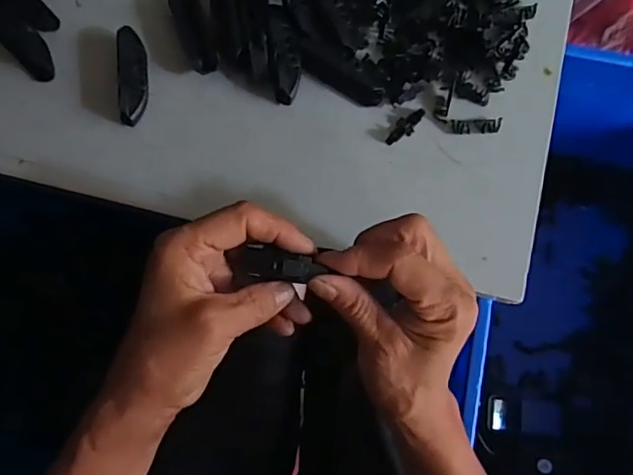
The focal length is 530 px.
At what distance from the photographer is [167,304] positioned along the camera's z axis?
26.1 cm

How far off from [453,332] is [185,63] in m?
0.27

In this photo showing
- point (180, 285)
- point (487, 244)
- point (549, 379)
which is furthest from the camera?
point (549, 379)

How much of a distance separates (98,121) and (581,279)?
0.83 metres

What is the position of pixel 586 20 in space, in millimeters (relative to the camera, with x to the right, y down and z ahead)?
(430, -345, 838)

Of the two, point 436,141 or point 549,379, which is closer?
point 436,141

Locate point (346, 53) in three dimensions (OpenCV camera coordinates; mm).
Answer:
(22, -133, 380)

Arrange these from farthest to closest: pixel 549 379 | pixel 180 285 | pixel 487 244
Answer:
pixel 549 379 → pixel 487 244 → pixel 180 285

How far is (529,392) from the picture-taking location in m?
0.88

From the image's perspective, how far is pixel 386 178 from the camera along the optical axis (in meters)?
0.38

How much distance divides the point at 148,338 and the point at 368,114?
223 millimetres

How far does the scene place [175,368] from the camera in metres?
0.25

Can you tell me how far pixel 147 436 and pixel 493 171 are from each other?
280 millimetres

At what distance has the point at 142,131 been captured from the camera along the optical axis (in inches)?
15.12

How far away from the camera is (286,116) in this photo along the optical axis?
1.263 ft

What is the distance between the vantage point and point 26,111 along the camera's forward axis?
1.245 feet

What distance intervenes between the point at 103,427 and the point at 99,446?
1.3 centimetres

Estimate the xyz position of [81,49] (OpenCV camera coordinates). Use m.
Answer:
(-0.176, -0.140, 0.394)

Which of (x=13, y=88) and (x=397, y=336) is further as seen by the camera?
(x=13, y=88)

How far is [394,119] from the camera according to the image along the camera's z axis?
1.257ft

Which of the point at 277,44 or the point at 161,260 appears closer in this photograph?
the point at 161,260

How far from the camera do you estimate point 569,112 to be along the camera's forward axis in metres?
0.76

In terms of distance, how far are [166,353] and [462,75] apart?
0.942ft
